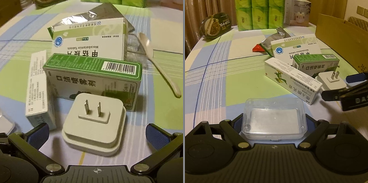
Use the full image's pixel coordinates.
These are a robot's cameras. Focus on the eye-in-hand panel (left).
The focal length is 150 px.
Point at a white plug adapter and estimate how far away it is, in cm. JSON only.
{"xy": [95, 124], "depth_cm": 14.6}
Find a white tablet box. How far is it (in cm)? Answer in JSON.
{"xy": [91, 38], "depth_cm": 20.3}
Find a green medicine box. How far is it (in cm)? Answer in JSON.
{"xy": [95, 78], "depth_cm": 16.3}
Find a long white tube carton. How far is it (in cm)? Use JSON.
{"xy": [38, 90], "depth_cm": 16.6}
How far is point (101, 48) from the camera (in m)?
0.197
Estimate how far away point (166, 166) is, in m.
0.054
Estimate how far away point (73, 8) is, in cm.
46.5
